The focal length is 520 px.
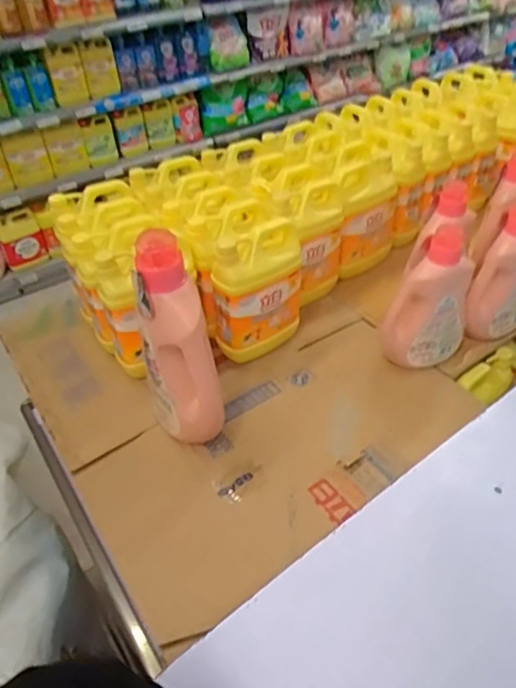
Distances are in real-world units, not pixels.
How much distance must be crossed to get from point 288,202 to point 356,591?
0.592m

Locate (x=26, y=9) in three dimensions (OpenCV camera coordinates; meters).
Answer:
(-0.909, -1.313, 2.050)

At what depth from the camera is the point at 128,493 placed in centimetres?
75.6

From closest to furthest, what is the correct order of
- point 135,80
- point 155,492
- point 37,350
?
point 155,492
point 37,350
point 135,80

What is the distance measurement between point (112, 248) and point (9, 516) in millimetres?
647

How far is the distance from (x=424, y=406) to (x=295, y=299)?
10.59 inches

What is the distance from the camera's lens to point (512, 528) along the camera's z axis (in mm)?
661

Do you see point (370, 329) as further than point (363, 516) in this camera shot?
Yes

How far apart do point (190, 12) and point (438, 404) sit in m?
2.383

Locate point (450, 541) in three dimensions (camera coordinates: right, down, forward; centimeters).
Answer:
(24.1, 24.7, 65.3)

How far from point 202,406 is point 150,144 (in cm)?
236.9

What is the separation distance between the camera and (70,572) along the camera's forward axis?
1.082 metres

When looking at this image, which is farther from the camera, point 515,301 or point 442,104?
point 442,104

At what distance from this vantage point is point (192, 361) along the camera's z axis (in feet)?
2.127

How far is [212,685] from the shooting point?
1.789 feet

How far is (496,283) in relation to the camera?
0.842 metres

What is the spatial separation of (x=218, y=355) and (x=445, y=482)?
1.344 feet

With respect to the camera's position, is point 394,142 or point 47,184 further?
point 47,184

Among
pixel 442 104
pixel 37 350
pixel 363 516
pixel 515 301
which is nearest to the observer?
pixel 363 516

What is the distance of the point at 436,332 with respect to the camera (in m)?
0.822

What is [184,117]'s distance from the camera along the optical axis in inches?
107.16

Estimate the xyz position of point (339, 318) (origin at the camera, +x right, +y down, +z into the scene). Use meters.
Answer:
(0.152, -0.048, 0.980)

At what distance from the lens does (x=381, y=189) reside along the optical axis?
97.1cm
